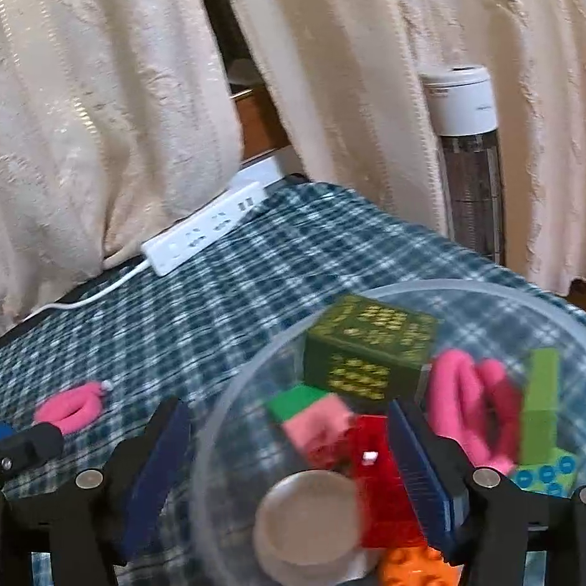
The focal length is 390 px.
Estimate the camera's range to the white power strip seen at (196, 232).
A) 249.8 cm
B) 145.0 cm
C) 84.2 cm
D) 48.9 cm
D)

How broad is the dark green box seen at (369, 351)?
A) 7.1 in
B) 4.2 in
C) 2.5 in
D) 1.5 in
C)

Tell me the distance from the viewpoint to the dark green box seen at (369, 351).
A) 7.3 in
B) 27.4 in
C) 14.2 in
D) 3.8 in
A)

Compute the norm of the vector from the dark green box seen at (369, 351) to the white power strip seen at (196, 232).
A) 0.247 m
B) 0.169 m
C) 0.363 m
C)

